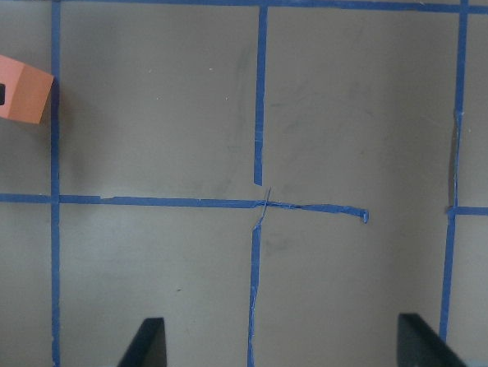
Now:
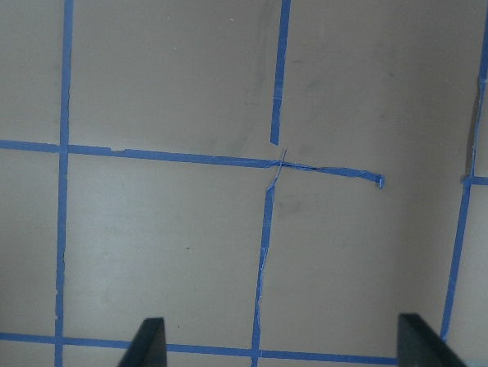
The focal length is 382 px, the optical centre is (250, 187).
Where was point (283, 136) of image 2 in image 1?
[266, 176]
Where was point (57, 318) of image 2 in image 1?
[54, 364]
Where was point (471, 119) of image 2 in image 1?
[451, 151]
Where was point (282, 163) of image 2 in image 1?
[266, 203]
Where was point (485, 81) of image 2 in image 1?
[461, 114]
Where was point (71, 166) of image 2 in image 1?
[63, 215]
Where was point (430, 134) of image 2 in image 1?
[410, 167]
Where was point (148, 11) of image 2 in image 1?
[130, 65]
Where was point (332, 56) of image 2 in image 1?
[309, 98]
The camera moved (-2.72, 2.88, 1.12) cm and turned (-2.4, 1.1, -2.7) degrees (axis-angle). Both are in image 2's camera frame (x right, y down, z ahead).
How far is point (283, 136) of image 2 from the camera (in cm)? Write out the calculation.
Match in image 1: (266, 176)
Lens distortion: small
With the camera's turn undone = (266, 176) rotated by (2.4, -1.1, 2.7) degrees = (260, 161)
Disparity in y = 161 - 136 = 25 px
Pixels from centre = 161 - 187 = -26 px
Depth = (focal length * move down - pixels from centre * move ahead) / disparity = (382 * 2.88 - (-26) * 1.12) / 25 = (1100.16 - (-29.12)) / 25 = 1129.28 / 25 = 45.2 cm
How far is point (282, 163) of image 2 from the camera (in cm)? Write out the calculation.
Match in image 1: (266, 203)
Lens distortion: small
With the camera's turn undone = (266, 203) rotated by (2.4, -1.1, 2.7) degrees = (258, 188)
Disparity in y = 188 - 163 = 25 px
Pixels from centre = 188 - 187 = 1 px
Depth = (focal length * move down - pixels from centre * move ahead) / disparity = (382 * 2.88 - 1 * 1.12) / 25 = (1100.16 - 1.12) / 25 = 1099.04 / 25 = 44.0 cm
